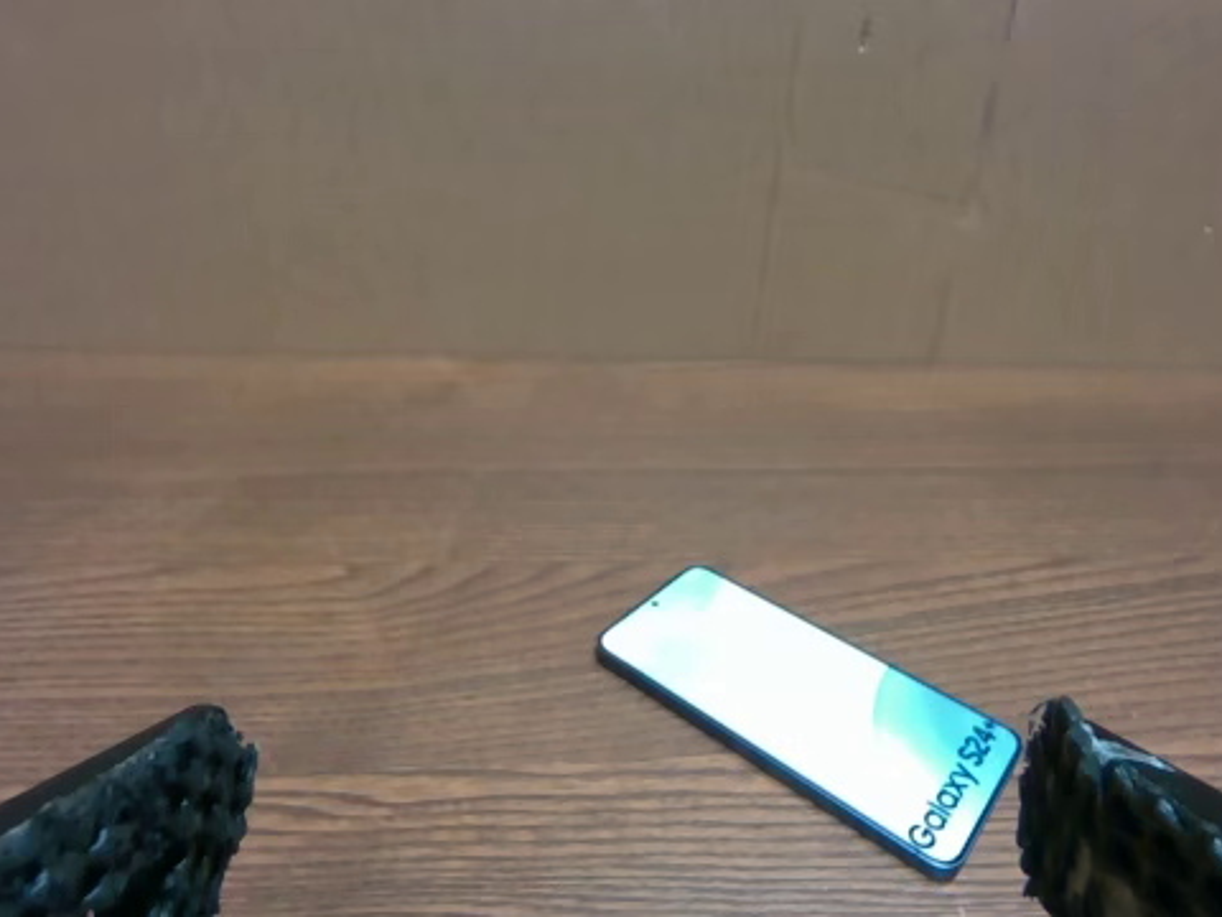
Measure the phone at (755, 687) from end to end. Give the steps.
Physical span ≈ 15.8 cm
Edge pixels: (623, 617), (989, 811)
Span in pixels = sqrt((989 - 623)^2 + (811 - 617)^2) = 414 px
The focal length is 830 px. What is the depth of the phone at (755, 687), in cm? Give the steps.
Distance from the camera = focal length * physical span / span in pixels = 830 * 15.8 / 414 = 31.7 cm
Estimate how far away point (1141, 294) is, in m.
0.648
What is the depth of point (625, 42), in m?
0.530
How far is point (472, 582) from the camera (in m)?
0.390
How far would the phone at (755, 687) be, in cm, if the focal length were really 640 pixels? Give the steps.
Distance from the camera = focal length * physical span / span in pixels = 640 * 15.8 / 414 = 24.4 cm
